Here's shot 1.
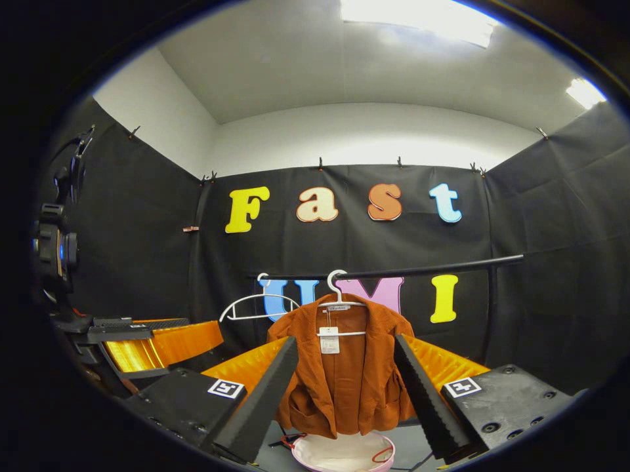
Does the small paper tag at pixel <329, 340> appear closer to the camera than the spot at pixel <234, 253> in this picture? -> Yes.
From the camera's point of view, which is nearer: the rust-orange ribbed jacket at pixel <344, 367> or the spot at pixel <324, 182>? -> The rust-orange ribbed jacket at pixel <344, 367>.
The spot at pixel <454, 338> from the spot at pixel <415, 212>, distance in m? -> 0.831 metres.
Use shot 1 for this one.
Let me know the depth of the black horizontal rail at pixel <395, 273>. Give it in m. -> 0.401 metres.
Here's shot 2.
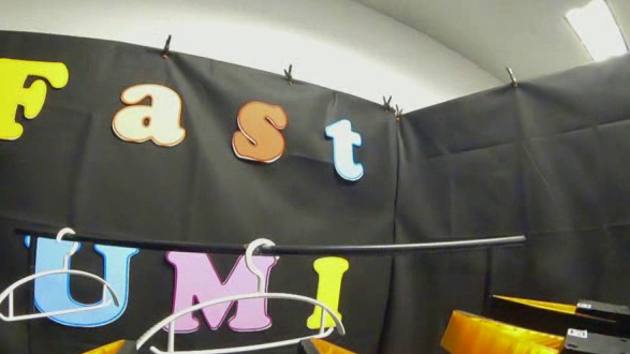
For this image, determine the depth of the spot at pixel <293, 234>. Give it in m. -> 1.124 metres.
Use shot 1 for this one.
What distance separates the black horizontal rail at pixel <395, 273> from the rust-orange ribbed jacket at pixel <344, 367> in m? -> 0.331 metres.
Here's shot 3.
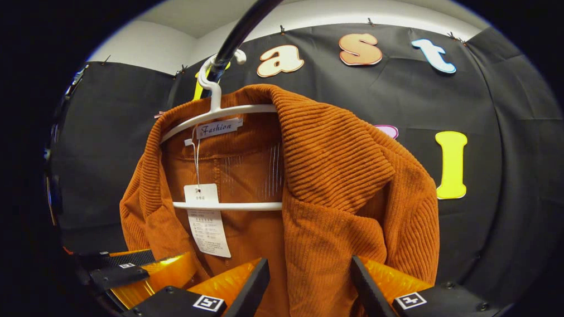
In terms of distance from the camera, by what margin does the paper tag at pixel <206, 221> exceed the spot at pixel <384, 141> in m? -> 0.048 metres.
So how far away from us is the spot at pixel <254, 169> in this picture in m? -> 0.157 metres.
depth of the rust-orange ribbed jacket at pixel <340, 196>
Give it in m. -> 0.112 metres.
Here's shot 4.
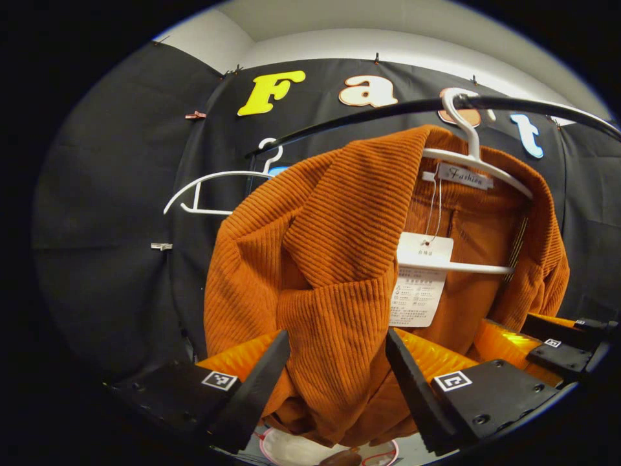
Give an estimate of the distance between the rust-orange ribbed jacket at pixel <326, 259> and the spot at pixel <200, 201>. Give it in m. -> 0.938 metres.
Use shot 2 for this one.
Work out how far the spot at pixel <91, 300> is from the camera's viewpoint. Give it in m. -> 0.709 metres.
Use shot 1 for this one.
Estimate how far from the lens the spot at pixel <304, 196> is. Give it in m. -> 1.167 metres.
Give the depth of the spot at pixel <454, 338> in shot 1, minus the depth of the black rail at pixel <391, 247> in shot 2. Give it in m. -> 0.330 metres.
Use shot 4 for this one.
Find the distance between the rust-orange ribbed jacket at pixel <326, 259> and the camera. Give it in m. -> 0.128 metres.
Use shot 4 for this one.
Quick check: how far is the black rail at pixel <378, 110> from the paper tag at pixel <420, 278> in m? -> 0.209 metres.
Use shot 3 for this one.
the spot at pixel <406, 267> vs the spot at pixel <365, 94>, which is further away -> The spot at pixel <365, 94>.
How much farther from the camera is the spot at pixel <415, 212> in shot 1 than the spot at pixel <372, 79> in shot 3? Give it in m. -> 0.482 metres.
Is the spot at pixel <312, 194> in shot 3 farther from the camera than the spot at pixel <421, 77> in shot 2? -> No.
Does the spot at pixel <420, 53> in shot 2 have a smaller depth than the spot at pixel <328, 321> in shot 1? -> No.
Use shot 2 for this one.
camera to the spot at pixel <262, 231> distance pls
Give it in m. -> 1.072 metres.
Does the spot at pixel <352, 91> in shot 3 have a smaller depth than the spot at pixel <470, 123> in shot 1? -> Yes.
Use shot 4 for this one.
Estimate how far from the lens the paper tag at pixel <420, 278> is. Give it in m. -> 0.140 metres.
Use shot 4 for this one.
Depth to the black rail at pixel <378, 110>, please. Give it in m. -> 0.190 metres.
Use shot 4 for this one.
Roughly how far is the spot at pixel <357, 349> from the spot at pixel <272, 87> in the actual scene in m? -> 1.091 metres.
